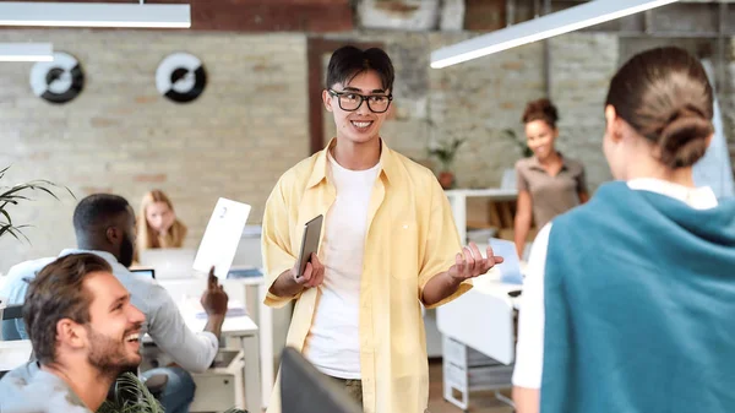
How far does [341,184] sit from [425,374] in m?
0.52

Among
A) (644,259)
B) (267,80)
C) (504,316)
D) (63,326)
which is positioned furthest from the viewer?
(267,80)

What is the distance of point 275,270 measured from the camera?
220 centimetres

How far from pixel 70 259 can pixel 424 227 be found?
2.79 ft

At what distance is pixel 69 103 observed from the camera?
698 cm

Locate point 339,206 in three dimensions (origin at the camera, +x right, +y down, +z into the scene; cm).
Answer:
(-7, 0, 218)

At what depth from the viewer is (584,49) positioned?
25.6 ft

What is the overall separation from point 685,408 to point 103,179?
20.9ft

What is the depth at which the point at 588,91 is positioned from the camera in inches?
308

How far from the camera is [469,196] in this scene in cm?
666

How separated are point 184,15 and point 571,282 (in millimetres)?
3125

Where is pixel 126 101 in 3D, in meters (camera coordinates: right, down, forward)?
(-1.95, -0.85, 7.08)

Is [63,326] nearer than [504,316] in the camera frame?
Yes

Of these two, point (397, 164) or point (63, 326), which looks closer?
point (63, 326)

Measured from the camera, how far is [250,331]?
3.68 metres

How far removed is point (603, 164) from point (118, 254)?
5883 millimetres

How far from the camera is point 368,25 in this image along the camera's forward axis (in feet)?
23.8

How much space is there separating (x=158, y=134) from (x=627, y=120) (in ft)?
20.4

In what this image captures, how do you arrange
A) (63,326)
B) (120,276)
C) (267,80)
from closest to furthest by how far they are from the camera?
(63,326), (120,276), (267,80)

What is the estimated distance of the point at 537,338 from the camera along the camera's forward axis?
1.30 meters

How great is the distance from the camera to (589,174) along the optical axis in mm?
7922

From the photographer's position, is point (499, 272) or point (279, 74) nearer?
point (499, 272)

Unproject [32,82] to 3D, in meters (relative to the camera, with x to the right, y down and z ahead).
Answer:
(-2.64, -0.97, 6.88)
